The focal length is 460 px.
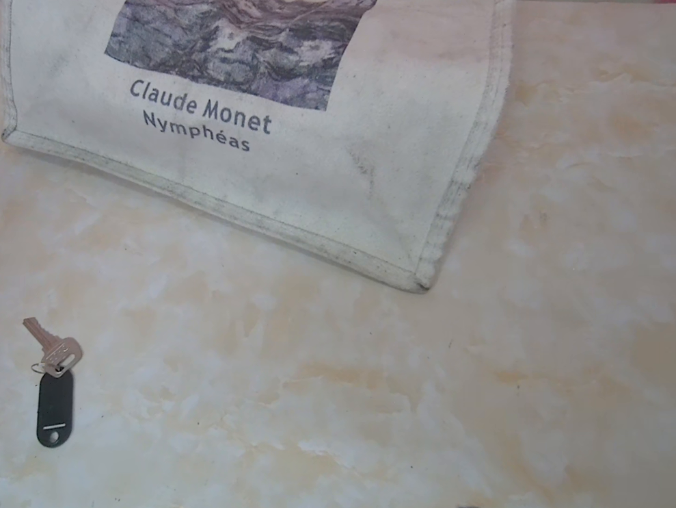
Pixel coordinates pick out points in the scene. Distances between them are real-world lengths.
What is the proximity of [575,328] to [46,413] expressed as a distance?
1.106ft

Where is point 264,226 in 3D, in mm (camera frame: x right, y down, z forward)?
(-55, -19, 328)

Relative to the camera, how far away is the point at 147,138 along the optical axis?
0.316 metres

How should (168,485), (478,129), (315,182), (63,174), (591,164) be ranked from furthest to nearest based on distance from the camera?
(591,164), (63,174), (315,182), (478,129), (168,485)

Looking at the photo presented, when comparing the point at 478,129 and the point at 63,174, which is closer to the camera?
the point at 478,129

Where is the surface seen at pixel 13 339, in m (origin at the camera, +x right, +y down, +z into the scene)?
(-0.226, 0.056, 0.278)

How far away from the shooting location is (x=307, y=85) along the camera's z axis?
11.60 inches

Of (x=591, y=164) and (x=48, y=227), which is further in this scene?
(x=591, y=164)

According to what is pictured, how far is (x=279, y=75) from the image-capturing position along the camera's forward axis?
0.978 feet

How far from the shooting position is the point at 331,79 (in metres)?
0.293

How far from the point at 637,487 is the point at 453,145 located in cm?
19.9

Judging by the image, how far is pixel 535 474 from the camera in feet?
0.924

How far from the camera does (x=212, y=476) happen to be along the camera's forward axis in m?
0.257

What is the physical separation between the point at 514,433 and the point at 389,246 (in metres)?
0.127

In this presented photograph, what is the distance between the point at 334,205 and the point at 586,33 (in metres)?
0.281

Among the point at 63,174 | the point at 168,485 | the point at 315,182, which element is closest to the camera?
the point at 168,485

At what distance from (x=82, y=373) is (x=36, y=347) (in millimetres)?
41

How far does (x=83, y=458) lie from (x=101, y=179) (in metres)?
0.204

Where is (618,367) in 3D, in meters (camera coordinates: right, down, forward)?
(0.159, 0.064, 0.316)

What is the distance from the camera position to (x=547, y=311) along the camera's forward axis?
1.078ft

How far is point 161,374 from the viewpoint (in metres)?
0.280

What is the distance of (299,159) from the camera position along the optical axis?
300 millimetres

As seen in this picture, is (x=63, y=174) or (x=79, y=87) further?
(x=63, y=174)
